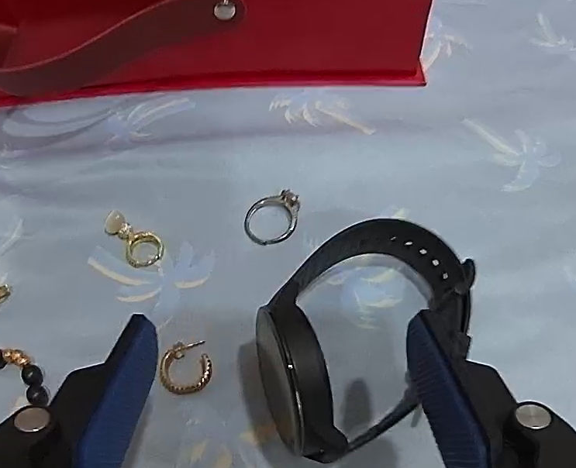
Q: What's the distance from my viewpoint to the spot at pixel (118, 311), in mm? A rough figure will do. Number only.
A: 172
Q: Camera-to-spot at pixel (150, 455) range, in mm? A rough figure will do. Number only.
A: 143
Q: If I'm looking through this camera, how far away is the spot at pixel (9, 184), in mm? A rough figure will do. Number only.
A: 209
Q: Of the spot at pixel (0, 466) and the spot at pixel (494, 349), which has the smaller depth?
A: spot at pixel (0, 466)
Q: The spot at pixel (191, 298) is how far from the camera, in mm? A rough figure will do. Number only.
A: 175
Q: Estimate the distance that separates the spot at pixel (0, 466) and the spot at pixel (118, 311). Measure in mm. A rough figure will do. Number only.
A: 112
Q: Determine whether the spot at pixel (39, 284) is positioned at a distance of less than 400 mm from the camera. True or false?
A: True.
